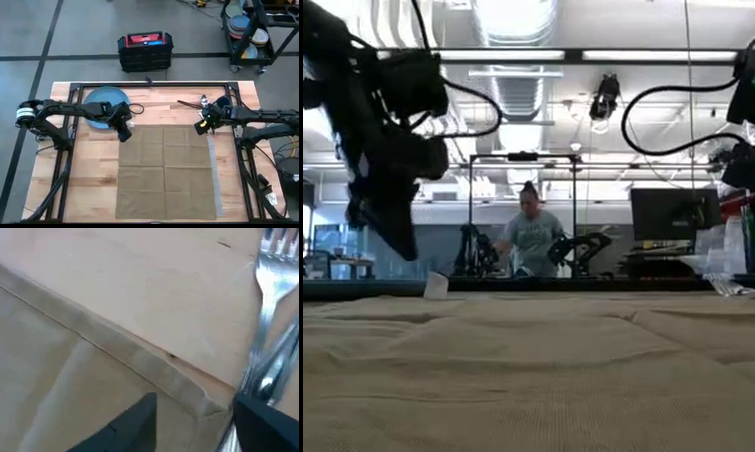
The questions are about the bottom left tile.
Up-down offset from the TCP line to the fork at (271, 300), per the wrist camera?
Up: 41mm.
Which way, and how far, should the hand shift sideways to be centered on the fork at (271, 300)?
Right: 41mm.
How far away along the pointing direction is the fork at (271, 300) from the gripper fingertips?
50mm.
